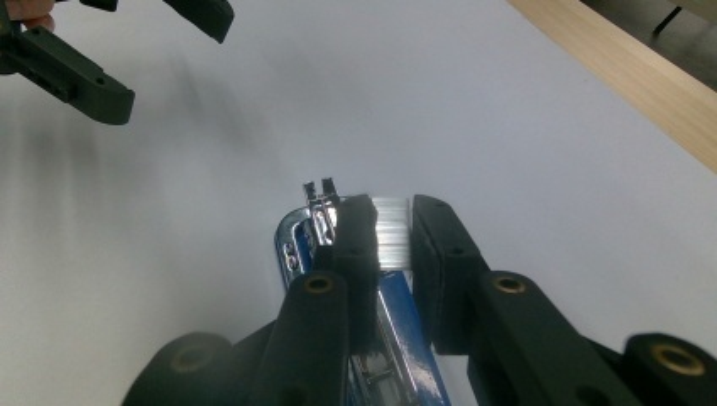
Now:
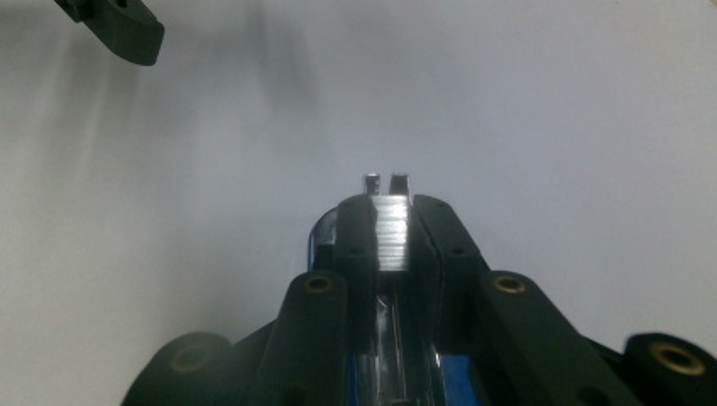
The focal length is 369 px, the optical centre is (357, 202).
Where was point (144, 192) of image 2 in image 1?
[128, 239]
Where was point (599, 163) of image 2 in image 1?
[470, 141]
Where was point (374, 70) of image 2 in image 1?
[294, 106]
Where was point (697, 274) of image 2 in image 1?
[543, 201]
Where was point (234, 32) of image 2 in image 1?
[170, 97]
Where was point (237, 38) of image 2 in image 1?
[174, 100]
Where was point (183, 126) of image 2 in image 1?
[147, 181]
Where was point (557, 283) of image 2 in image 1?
hidden
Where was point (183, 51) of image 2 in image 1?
[129, 120]
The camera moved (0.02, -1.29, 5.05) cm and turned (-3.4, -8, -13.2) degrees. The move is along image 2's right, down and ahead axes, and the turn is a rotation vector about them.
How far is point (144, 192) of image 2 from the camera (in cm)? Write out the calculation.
In image 1: (128, 239)
Lens distortion: small
Without the rotation = (128, 239) rotated by (3.4, 8, 13.2) degrees = (194, 172)
Shift in x = 194 − 144 = 50 px
Pixels from centre = 194 − 357 = -163 px
Depth = (focal length × move right − pixels from centre × move ahead) / shift = (369 × 0.02 − (-163) × 5.05) / 50 = (7.38 − (-823.15)) / 50 = 830.53 / 50 = 16.6 cm
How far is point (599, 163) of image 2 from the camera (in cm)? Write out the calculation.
In image 1: (470, 141)
Lens distortion: small
Without the rotation = (470, 141) rotated by (3.4, 8, 13.2) degrees = (545, 150)
Shift in x = 545 − 599 = -54 px
Pixels from centre = 545 − 357 = 188 px
Depth = (focal length × move right − pixels from centre × move ahead) / shift = (369 × 0.02 − 188 × 5.05) / (-54) = (7.38 − 949.4) / (-54) = -942.02 / (-54) = 17.4 cm
